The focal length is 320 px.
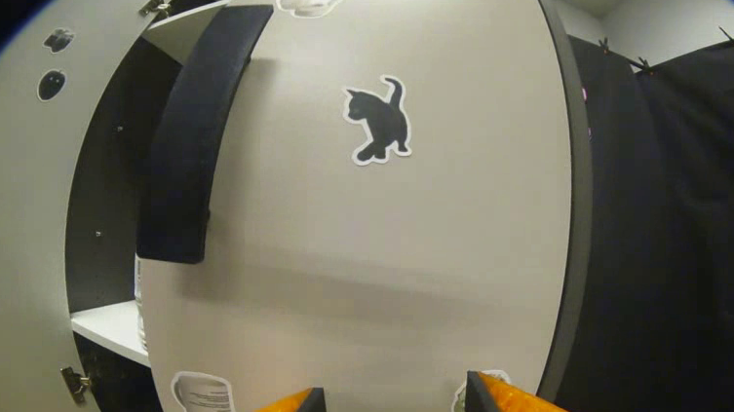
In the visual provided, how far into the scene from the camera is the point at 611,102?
0.743 m

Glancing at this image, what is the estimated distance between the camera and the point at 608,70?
770 mm

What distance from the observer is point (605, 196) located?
0.686m

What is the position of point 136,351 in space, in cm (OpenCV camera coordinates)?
(-22.3, 14.1, 20.4)

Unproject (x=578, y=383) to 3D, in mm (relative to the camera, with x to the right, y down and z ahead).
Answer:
(585, 530, 576)

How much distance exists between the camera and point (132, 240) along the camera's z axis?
1.212 feet

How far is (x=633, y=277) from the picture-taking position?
62.5cm

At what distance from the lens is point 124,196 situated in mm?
353

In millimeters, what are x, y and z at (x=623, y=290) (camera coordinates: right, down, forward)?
(714, 235, 621)

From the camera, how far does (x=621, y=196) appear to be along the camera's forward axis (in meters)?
0.680

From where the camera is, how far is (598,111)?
0.740 meters

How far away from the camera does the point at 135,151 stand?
37.4 centimetres
